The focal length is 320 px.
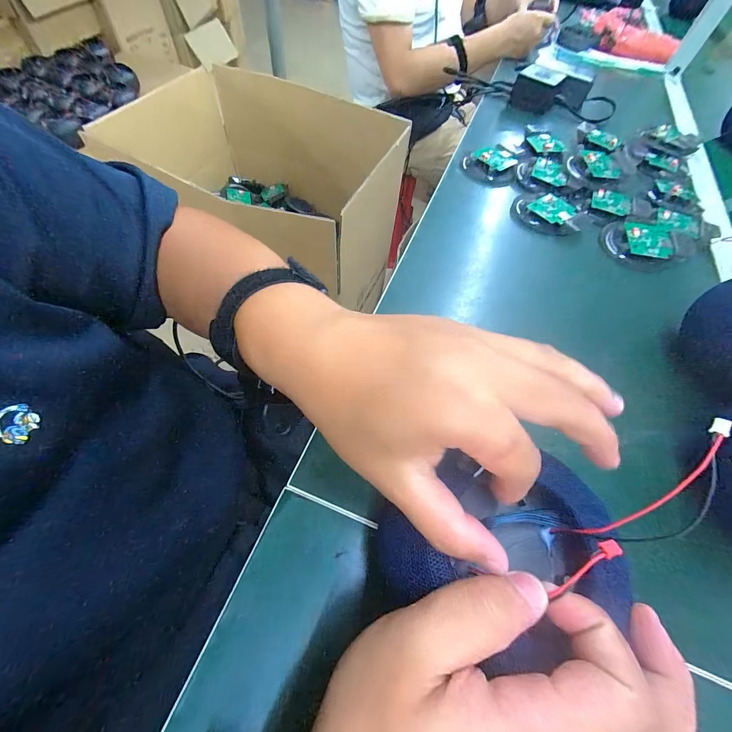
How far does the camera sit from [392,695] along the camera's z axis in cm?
11.5

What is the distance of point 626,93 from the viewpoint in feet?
2.77

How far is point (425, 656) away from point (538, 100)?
0.87 m

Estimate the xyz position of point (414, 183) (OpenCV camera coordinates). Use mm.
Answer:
(174, -660, 1149)

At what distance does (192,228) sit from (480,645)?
0.32 meters

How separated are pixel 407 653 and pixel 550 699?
0.05 metres

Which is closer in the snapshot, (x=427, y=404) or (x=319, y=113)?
(x=427, y=404)

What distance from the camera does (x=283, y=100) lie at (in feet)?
2.60

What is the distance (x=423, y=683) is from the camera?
11.6 centimetres

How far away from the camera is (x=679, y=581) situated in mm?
245

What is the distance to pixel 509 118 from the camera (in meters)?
0.67

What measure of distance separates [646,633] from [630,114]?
1258 millimetres

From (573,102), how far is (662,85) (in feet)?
1.33

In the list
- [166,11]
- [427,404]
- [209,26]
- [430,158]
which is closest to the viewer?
[427,404]

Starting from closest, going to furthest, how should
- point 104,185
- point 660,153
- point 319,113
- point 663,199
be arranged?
point 104,185 → point 663,199 → point 660,153 → point 319,113

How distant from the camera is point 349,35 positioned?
34.34 inches

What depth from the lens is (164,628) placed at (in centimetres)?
24.1

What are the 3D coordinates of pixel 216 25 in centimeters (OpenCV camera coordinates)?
(-89.9, -205.3, 191.0)

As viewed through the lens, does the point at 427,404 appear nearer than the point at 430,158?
Yes

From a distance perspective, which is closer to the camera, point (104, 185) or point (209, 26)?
point (104, 185)

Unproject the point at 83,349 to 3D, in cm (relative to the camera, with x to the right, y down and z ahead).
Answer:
(-19.9, -1.1, 22.4)

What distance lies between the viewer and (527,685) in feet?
0.38

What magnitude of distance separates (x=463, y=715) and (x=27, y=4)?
2.29 metres
